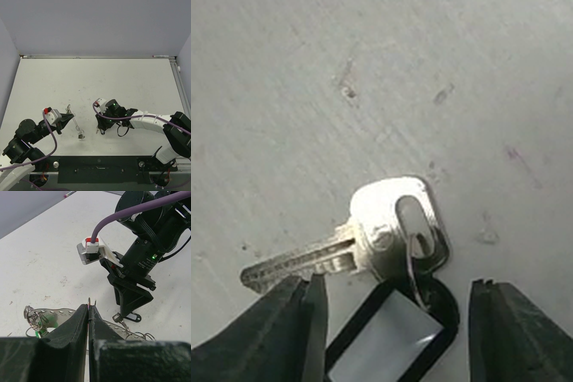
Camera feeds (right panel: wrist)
* **direct distance the point at (469, 358)–the black tag at (383, 358):** 0.8 inches.
* **distance camera to the black tag at (383, 358):** 7.1 inches.
* **depth reading for the keys at (366, 240):** 6.9 inches.
* **depth at the point at (530, 168):** 6.4 inches.
